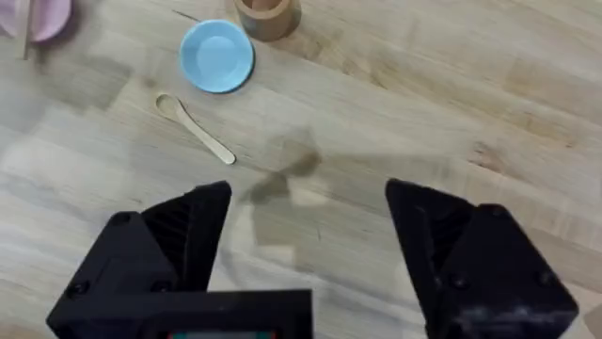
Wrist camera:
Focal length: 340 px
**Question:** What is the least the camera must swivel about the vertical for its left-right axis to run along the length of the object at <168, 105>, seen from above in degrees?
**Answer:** 45

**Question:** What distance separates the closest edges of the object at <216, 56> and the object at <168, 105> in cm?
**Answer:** 2.4

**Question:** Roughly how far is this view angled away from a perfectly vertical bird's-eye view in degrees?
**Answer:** 2

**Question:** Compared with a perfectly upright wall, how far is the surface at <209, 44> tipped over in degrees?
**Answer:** 87

